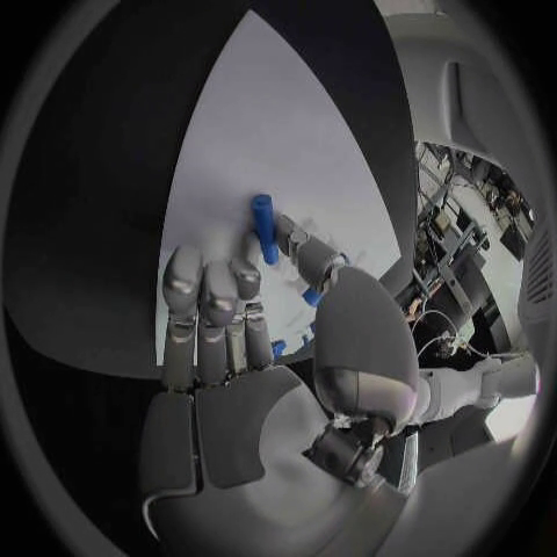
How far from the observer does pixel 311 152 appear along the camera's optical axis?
0.310 feet

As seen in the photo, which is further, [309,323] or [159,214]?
[309,323]

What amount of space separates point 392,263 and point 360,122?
11.52 inches

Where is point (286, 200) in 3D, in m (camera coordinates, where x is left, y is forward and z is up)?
(-0.009, 0.115, 0.048)

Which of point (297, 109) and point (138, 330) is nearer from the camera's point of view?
point (297, 109)

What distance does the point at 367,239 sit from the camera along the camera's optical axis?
7.27 inches

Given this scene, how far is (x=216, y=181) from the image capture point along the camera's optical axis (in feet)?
0.29

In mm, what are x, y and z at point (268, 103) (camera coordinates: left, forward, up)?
(3, 67, 80)

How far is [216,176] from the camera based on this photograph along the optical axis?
0.285ft

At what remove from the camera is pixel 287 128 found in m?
0.08

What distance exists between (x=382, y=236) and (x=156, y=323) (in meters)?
0.32

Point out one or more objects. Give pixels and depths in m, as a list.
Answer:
- cylinder (265, 226): 0.112 m

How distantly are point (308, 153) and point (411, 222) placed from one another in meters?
0.25

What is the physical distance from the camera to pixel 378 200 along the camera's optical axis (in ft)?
0.47

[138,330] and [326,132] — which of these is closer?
[326,132]

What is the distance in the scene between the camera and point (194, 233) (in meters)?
0.11

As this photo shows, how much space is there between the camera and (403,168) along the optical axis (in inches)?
4.92
